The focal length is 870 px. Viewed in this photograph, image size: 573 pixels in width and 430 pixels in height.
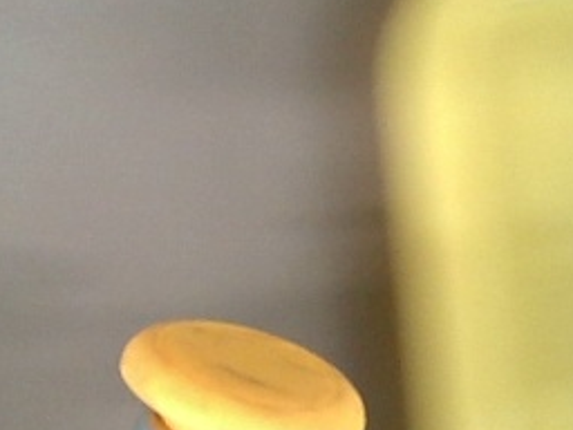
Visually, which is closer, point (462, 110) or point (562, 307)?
point (462, 110)

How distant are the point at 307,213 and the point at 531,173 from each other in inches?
2.43

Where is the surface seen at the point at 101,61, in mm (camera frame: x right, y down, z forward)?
(-48, -39, 221)

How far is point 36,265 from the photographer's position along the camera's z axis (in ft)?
0.775

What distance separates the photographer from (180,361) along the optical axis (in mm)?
137

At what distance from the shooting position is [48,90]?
0.729 ft

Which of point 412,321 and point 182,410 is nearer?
point 182,410

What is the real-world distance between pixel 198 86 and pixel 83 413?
0.102 meters

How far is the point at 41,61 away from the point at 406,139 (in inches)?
3.71

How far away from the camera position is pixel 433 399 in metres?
0.231

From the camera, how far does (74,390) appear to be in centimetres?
24.9

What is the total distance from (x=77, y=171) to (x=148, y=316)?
4.6cm

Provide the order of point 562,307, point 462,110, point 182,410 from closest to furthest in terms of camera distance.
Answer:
point 182,410, point 462,110, point 562,307

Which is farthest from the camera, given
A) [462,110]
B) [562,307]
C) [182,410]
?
[562,307]

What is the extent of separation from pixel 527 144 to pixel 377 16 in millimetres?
54

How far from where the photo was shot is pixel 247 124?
22.9cm

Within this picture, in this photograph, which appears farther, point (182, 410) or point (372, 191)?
point (372, 191)

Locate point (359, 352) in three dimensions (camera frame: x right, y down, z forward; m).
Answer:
(0.021, 0.040, 0.251)

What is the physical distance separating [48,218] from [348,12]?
0.316ft

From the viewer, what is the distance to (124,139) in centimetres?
22.8

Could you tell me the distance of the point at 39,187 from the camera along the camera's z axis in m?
0.230

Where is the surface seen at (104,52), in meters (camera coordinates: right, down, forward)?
(-0.047, -0.041, 0.220)

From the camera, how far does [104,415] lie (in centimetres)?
25.2
